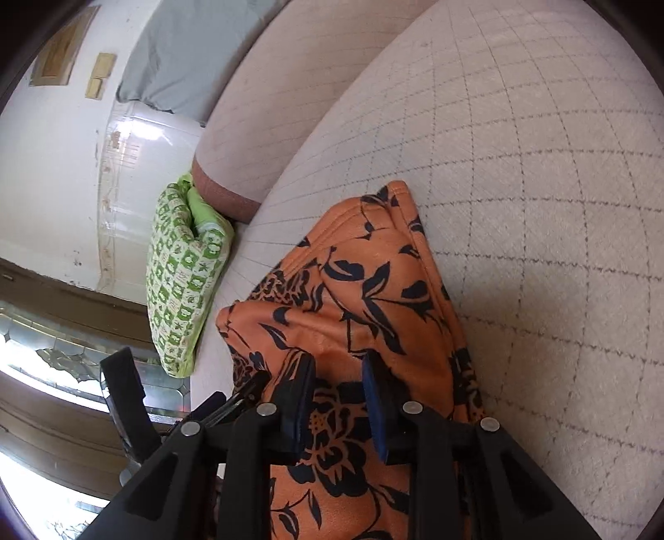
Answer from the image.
Is point (298, 84) further away from the camera than point (483, 113)? (yes/no)
=> Yes.
Looking at this photo, what's the depth of point (511, 137) (m)?
=> 0.107
Is distance camera to point (342, 331) smaller than 0.2 m? (yes/no)
=> Yes.
How much distance separates the camera from point (466, 339) (m)?
=> 0.115
In this image, which is closer: point (145, 281) or point (171, 200)?
=> point (171, 200)
Compute the norm of the vector from point (145, 281) to point (466, 339). In m, please.
=> 1.418
Measure how far point (298, 84) and point (511, 137) are from each other. In m, please.
=> 0.409
